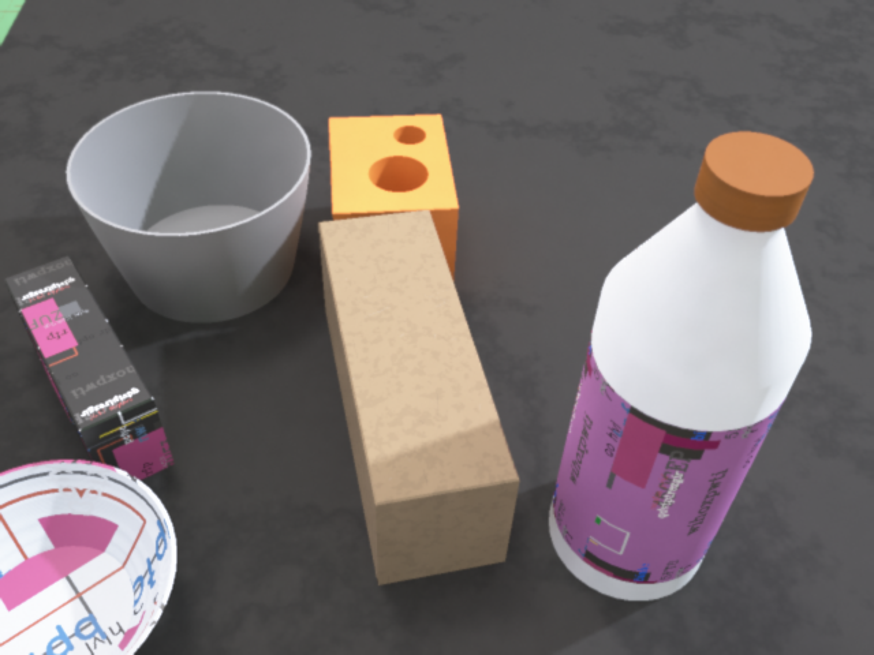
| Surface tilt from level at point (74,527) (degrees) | 53° |
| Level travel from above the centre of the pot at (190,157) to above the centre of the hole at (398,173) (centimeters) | 10.5 centimetres |
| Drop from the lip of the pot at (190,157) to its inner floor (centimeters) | 6.8 centimetres |
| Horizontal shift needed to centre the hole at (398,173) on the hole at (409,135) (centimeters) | 3.5 centimetres |
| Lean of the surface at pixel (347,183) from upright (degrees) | 90° |
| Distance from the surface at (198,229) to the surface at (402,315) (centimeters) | 17.9 centimetres |
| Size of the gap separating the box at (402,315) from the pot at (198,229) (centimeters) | 1.7 centimetres |
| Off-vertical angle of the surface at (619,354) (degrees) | 1° |
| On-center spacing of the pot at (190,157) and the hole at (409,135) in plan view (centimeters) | 11.7 centimetres |
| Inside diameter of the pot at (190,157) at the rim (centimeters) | 11.7 centimetres |
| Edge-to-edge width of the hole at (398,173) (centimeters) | 3.1 centimetres |
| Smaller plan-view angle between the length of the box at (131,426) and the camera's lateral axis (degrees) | 56° |
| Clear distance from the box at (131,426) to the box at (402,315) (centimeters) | 8.2 centimetres |
